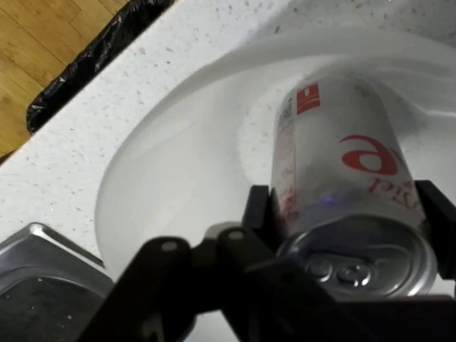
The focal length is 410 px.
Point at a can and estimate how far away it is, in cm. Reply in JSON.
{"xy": [347, 207], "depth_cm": 12.6}
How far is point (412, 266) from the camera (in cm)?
13.3
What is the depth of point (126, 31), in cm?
63.3
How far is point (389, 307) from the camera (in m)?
0.096
